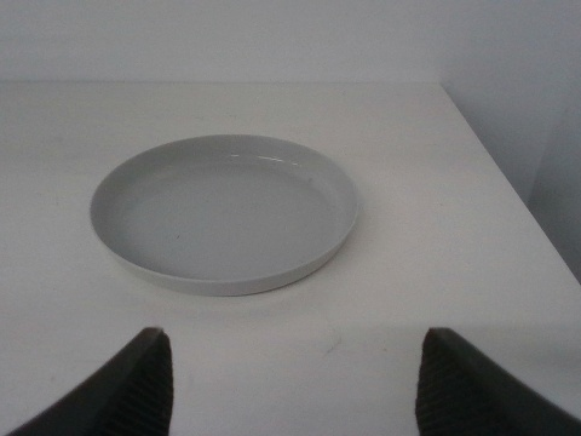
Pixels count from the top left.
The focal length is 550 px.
[INFO] the grey bowl @ (225, 212) camera distance: 41 centimetres
[INFO] the surface at (161, 33) camera depth: 59 centimetres
[INFO] measured depth of the surface at (369, 396): 28 centimetres
[INFO] camera range to the surface at (395, 116): 56 centimetres
[INFO] depth to the surface at (142, 394): 9 centimetres
[INFO] lens-to-surface at (18, 333) distance: 31 centimetres
[INFO] depth reading for the surface at (86, 130): 51 centimetres
